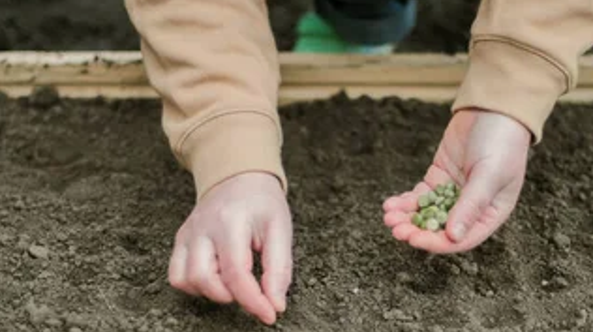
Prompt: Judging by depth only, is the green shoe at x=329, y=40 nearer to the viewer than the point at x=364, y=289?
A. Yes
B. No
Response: B

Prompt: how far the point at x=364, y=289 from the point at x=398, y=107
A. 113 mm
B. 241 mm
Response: B

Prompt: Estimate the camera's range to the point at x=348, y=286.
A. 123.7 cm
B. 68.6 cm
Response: A

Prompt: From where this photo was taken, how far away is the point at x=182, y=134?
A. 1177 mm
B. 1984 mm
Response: A

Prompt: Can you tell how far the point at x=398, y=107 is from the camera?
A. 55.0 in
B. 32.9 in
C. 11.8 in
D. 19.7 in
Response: A

